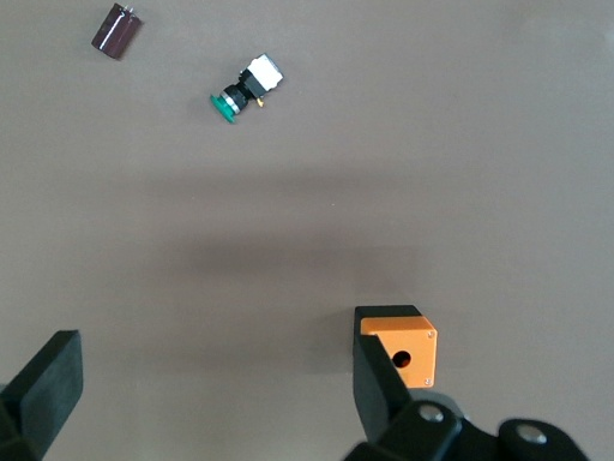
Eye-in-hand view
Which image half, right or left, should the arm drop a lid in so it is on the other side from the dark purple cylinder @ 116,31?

right

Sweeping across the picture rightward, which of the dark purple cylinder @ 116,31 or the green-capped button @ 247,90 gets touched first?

the dark purple cylinder

